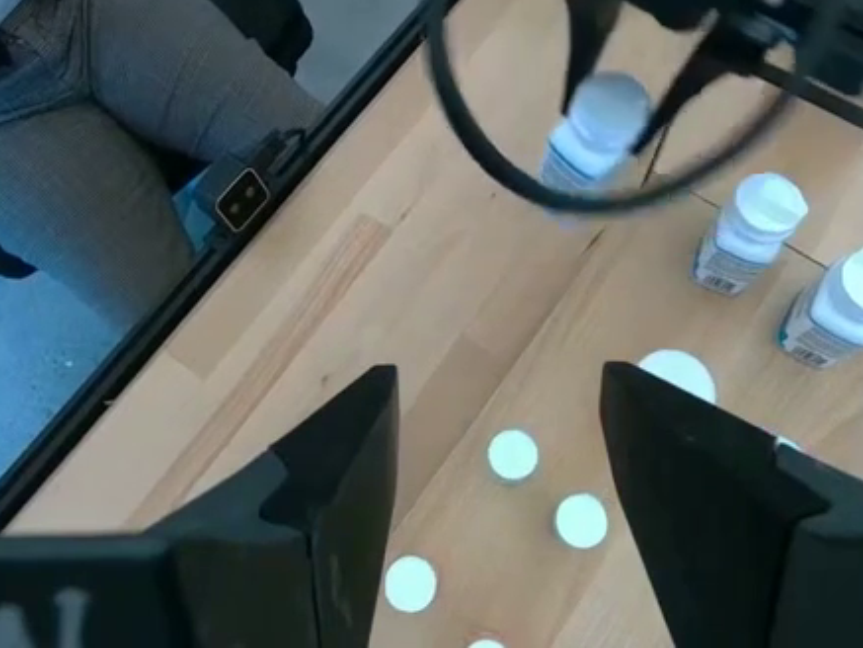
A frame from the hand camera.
Suppose you stand behind the camera facing the same way. Which shoulder, left or right, is the white bottle at (767, 210) farther from? Answer: left
From the camera's view, which side of the gripper is the white cap at (674, 364) not on, right or left? Answer: left
Trimming the picture strip by strip from its bottom, does the white bottle at (767, 210) survive longer than the white cap at (674, 364)? Answer: yes
